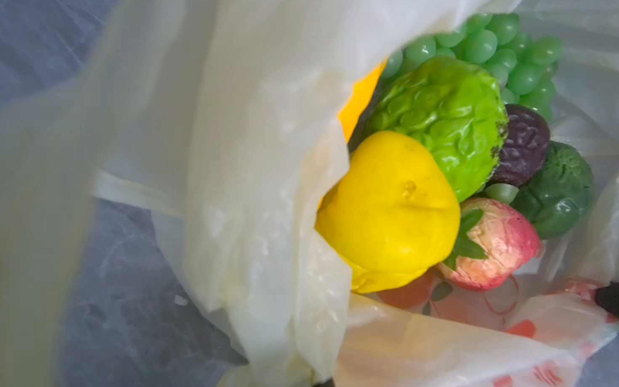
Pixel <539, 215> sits 18.5 cm from the camera.
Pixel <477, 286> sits 15.5 cm from the camera.
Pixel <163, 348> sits 11.5 cm from the camera.
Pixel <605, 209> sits 19.4 cm from the camera.
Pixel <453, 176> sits 13.6 cm from the camera.
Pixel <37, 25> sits 13.8 cm from the camera.
